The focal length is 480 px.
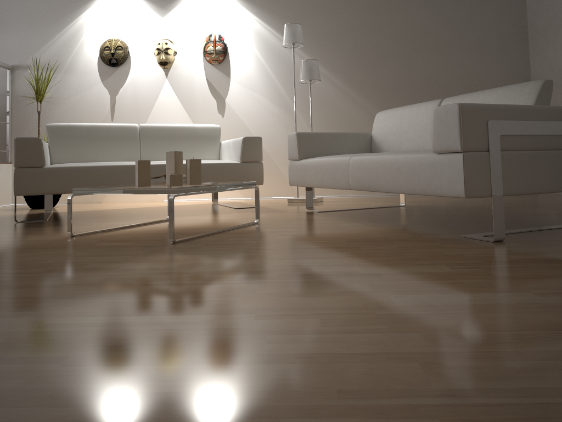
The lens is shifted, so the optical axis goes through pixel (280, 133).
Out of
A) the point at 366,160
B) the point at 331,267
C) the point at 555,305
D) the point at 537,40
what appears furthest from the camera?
the point at 537,40

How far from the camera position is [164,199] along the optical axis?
5.04 meters

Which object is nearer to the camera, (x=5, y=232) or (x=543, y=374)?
(x=543, y=374)

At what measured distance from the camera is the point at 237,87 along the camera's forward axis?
5084 millimetres

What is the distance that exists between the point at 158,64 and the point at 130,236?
117 inches

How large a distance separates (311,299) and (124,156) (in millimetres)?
3151

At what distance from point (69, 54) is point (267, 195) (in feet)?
8.55

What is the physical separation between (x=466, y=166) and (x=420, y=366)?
1.28m

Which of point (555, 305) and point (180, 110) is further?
point (180, 110)

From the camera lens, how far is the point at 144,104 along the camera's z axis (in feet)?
16.8

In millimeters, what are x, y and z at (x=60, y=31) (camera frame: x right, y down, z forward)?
(-2383, -1106, 5198)

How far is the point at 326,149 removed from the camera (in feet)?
11.4

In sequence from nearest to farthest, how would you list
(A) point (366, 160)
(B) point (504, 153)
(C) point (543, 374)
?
(C) point (543, 374), (B) point (504, 153), (A) point (366, 160)

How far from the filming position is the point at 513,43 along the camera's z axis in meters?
5.00

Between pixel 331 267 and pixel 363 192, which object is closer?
pixel 331 267

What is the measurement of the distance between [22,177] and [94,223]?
592mm

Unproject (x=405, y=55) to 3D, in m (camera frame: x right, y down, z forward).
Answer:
(1.30, -0.83, 5.04)

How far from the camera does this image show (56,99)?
5151 millimetres

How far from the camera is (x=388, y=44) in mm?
5052

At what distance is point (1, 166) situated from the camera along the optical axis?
4.95m

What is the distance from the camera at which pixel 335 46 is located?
5073 millimetres

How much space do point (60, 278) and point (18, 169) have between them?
1.98 m

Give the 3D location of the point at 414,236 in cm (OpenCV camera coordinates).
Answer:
(61, 47, 221)
